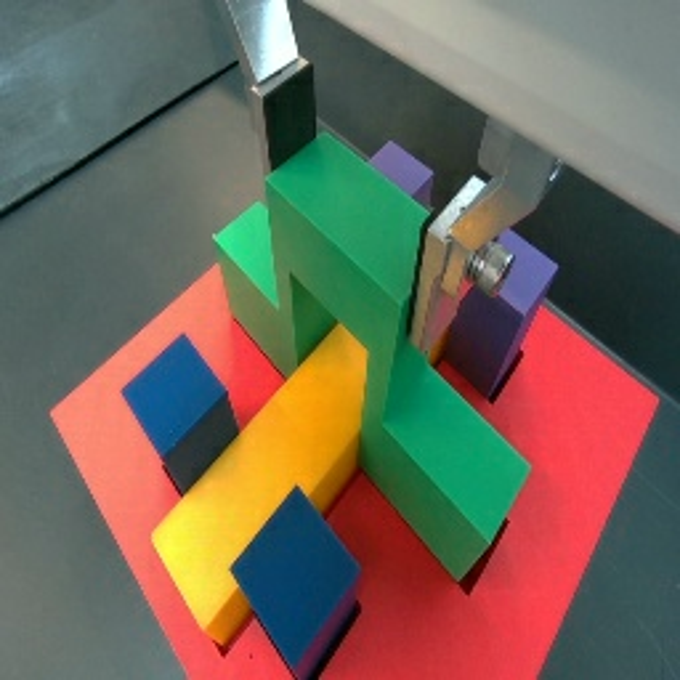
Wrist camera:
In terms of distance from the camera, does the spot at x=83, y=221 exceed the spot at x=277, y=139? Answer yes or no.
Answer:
yes
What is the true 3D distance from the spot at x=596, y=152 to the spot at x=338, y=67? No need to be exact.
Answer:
36 centimetres
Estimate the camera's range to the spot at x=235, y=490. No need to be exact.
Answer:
17 centimetres
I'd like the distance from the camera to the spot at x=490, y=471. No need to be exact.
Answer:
16 centimetres
